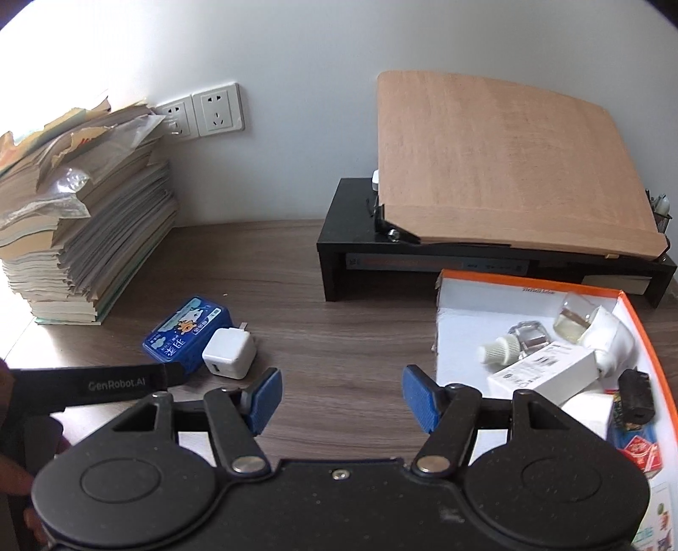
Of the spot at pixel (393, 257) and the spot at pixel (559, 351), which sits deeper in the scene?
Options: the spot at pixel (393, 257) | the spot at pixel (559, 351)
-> the spot at pixel (393, 257)
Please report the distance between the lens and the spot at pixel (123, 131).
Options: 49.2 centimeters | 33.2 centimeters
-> 33.2 centimeters
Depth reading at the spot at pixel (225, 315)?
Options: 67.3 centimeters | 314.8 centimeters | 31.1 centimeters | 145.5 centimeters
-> 31.1 centimeters
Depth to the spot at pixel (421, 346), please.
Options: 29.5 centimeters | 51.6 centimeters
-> 29.5 centimeters
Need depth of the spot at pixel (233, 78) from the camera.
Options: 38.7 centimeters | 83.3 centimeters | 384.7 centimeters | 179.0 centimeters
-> 38.7 centimeters
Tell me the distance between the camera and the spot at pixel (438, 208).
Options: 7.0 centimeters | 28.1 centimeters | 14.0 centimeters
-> 28.1 centimeters
